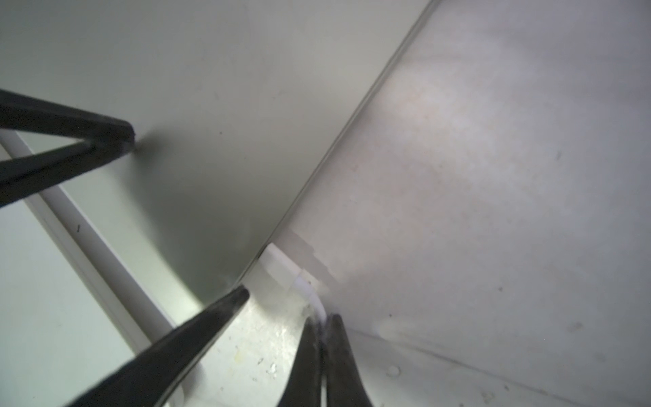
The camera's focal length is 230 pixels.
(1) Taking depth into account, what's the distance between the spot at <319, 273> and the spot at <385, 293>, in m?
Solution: 0.028 m or so.
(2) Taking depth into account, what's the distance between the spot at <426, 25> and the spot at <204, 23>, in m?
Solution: 0.092 m or so.
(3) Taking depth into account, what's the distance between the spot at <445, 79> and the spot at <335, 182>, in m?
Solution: 0.055 m or so.
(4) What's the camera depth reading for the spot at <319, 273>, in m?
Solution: About 0.097 m from the camera.
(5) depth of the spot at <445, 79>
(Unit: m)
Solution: Roughly 0.086 m.
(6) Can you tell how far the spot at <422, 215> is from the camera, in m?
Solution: Around 0.088 m.
